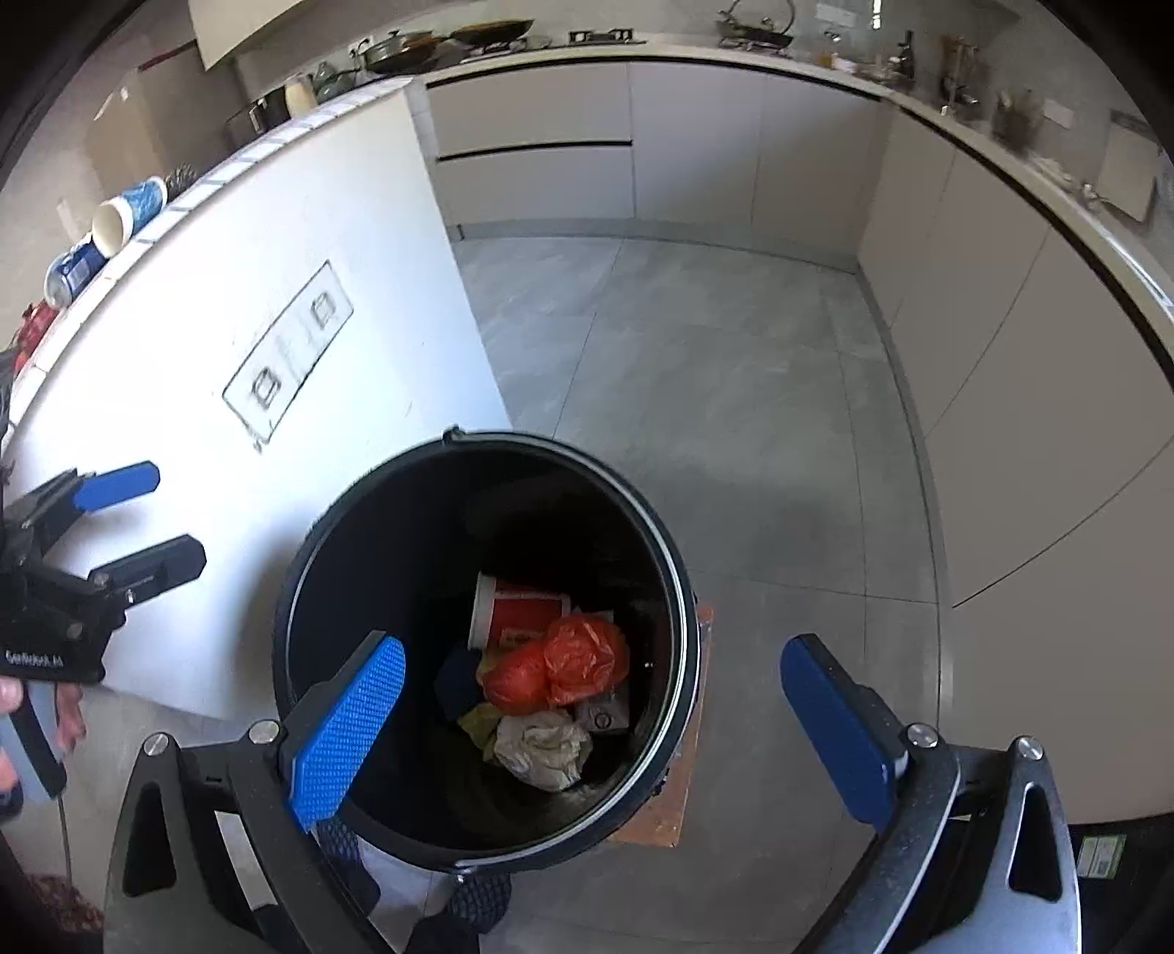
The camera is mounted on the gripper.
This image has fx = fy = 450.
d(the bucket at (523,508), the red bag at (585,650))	10.6cm.
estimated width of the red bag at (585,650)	5.7cm.
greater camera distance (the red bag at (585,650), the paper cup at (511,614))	The paper cup.
